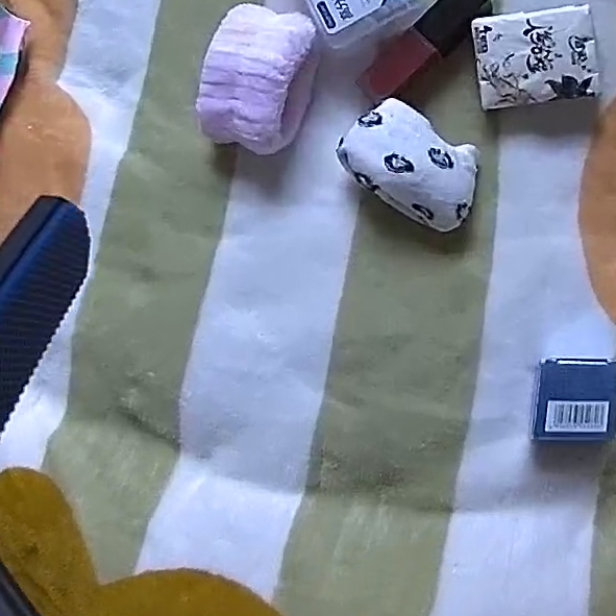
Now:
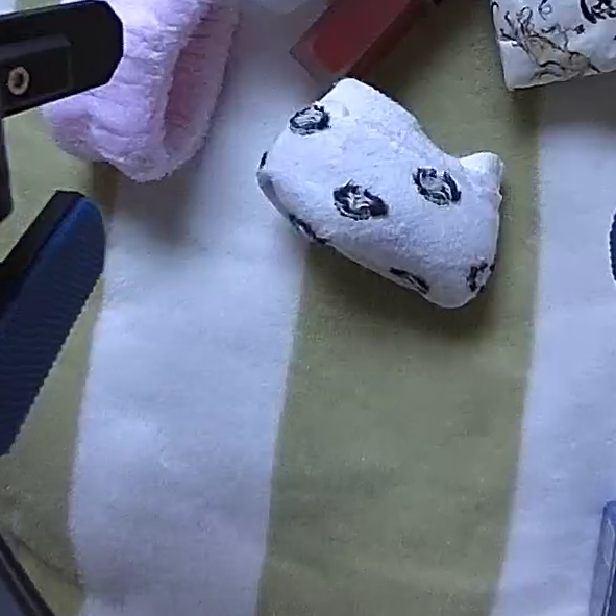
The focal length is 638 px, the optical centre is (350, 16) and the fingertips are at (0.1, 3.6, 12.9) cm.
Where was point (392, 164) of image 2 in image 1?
[417, 145]
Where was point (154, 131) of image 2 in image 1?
[277, 122]
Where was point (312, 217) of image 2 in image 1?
[370, 172]
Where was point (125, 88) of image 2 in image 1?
[262, 95]
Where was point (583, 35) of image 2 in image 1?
[527, 80]
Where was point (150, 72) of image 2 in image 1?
[278, 87]
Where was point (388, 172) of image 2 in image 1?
[414, 149]
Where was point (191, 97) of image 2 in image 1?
[294, 104]
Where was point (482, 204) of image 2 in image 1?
[465, 172]
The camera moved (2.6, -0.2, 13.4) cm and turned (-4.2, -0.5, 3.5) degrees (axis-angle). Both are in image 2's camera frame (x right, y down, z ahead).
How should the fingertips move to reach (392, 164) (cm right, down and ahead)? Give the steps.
Same point in image 1: (417, 145)
Lens distortion: small
Corrected for the turn = (417, 145) rotated by (4.2, 0.5, -3.5) degrees = (428, 93)
Parallax in y = 93 - 164 = -71 px
Pixels from centre = 93 - 16 = 77 px
Depth = (focal length × move down - pixels from centre × move ahead) / parallax = (638 × (-0.2) - 77 × 13.4) / (-71) = (-127.6 - 1031.8) / (-71) = -1159.4 / (-71) = 16.3 cm
Right of the camera = (x - centre x) × depth / focal length = (392 - 350) × 16.3 / 638 = 1.1 cm
Down from the camera = (y - centre y) × depth / focal length = (164 - 16) × 16.3 / 638 = 3.8 cm
From the fingertips = (right, down, depth) - fingertips = (1.1, 3.8, 16.3) - (0.1, 3.6, 12.9) = (1.0, 0.2, 3.4) cm
Between the fingers? no
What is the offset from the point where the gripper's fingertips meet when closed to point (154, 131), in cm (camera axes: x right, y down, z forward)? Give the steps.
Same point in image 1: (277, 122)
Lens distortion: small
Corrected for the turn = (277, 122) rotated by (4.2, 0.5, -3.5) degrees = (288, 78)
Parallax in x = 288 - 154 = 134 px
Pixels from centre = 288 - 350 = -62 px
Depth = (focal length × move right - pixels from centre × move ahead) / parallax = (638 × 2.6 - (-62) × 13.4) / 134 = (1658.8 - (-830.8)) / 134 = 2489.6 / 134 = 18.6 cm
Right of the camera ≈ -6.0 cm
Down from the camera ≈ 3.5 cm
From the fingertips = (right, down, depth) - fingertips = (-6.0, 3.5, 18.6) - (0.1, 3.6, 12.9) = (-6.1, -0.1, 5.7) cm
Between the fingers? no
